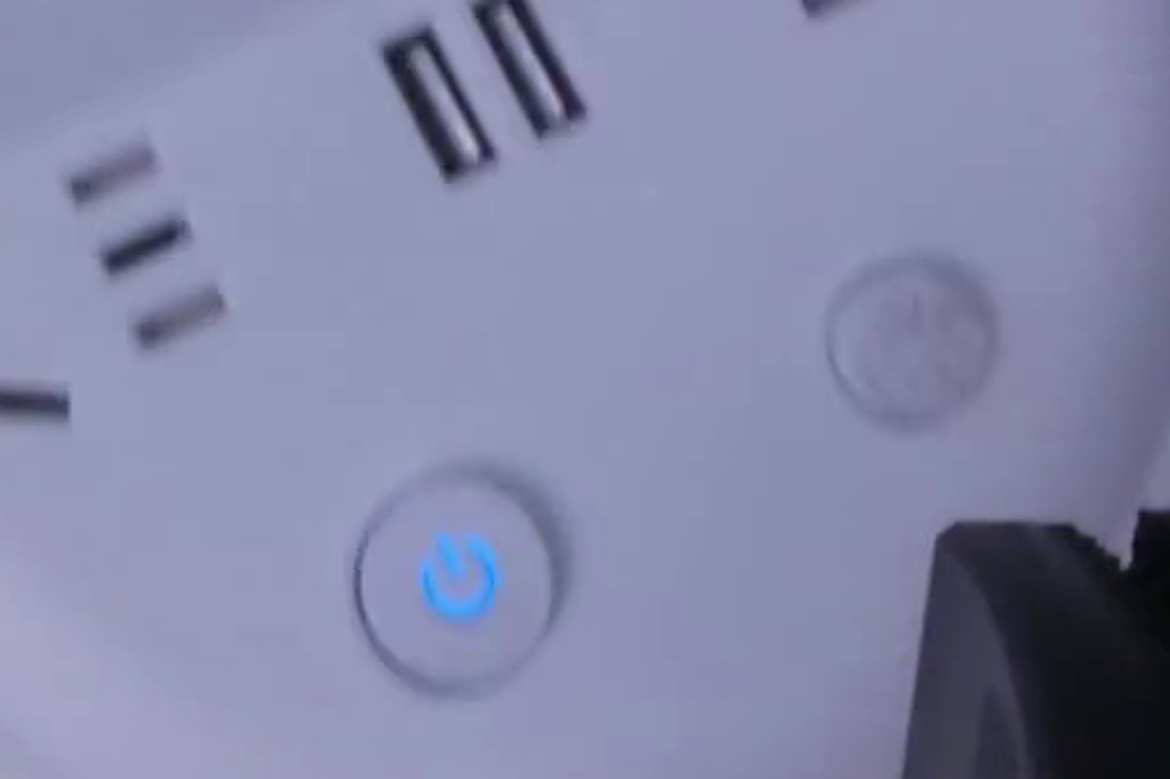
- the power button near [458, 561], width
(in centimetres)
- Maybe 1.5 centimetres.
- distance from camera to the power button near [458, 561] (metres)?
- Maybe 0.160 metres.
